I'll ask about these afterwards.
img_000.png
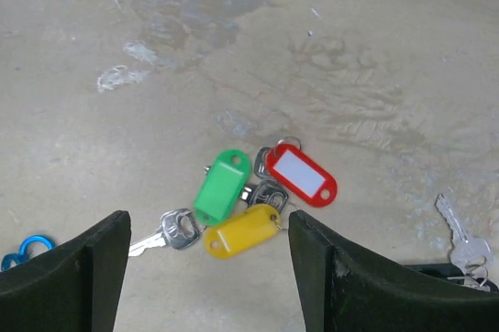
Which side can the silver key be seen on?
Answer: right
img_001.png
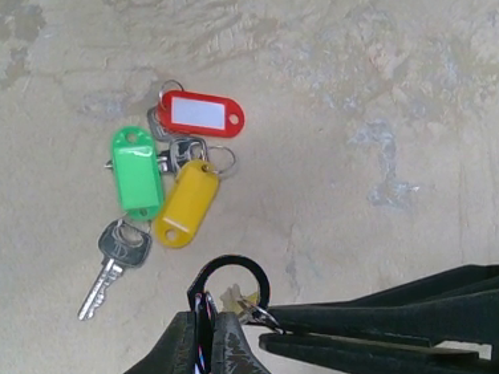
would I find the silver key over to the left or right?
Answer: left
